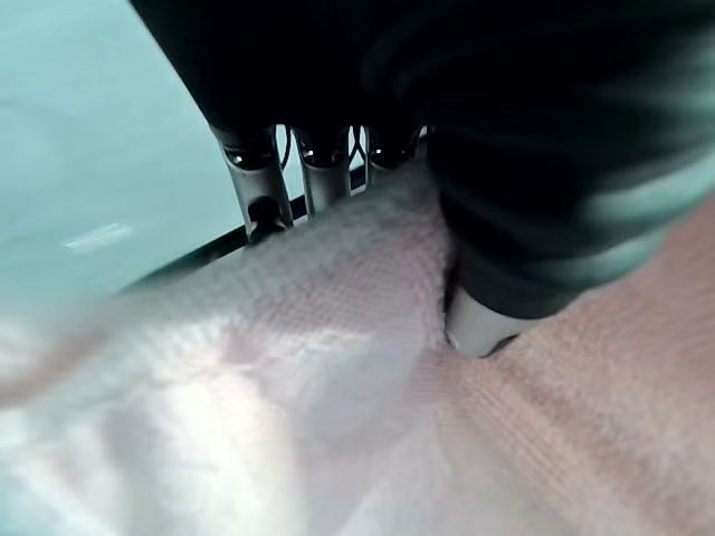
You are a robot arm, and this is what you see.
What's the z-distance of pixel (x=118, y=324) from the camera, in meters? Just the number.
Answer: 0.16
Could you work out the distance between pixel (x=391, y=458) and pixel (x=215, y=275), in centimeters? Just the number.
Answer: 10
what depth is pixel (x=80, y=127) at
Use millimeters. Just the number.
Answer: 194
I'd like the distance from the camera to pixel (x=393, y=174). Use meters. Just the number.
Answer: 0.12
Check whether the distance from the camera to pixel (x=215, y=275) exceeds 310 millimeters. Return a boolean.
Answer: false
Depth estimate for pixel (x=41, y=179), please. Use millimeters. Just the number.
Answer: 191
